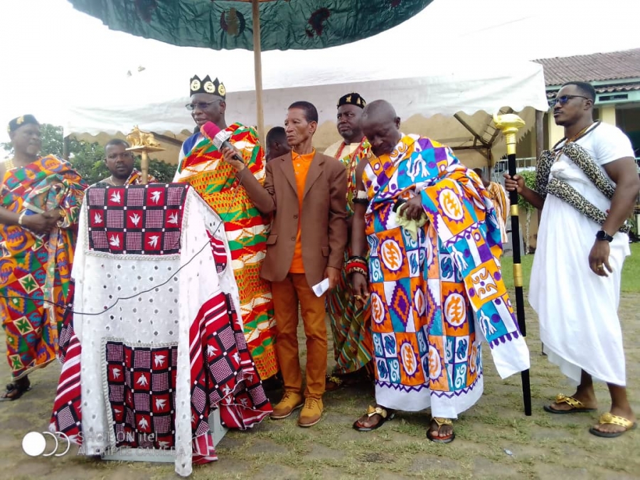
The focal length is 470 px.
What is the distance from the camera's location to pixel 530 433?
2729mm

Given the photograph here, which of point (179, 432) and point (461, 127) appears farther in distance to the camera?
point (461, 127)

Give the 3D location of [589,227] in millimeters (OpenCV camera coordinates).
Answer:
(1586, -75, 2756)

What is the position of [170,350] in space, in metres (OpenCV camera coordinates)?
(-0.80, 0.59, 2.49)

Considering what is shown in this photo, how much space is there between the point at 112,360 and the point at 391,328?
5.26 feet

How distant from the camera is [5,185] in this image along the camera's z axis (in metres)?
3.80

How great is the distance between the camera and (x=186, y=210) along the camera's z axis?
2467 millimetres

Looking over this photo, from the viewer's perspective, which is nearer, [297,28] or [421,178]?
[421,178]

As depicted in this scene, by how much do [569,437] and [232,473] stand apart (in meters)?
1.89

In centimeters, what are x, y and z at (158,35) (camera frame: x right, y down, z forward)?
(-169, -214, 488)

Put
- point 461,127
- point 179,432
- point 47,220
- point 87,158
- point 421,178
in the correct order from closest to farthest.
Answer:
point 179,432 → point 421,178 → point 47,220 → point 461,127 → point 87,158

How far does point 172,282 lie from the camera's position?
2.49 m

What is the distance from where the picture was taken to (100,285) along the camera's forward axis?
254 cm

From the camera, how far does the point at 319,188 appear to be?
122 inches

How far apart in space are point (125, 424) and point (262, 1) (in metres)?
3.85

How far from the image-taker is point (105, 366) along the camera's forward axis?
2.55 meters

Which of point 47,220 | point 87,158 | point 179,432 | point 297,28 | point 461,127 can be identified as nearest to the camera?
point 179,432

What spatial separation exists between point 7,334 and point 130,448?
1912 mm

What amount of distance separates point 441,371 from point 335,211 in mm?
1206

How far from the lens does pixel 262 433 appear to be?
9.44ft

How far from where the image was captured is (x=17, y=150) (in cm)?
388

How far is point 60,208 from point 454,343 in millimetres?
3215

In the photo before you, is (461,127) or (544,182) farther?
(461,127)
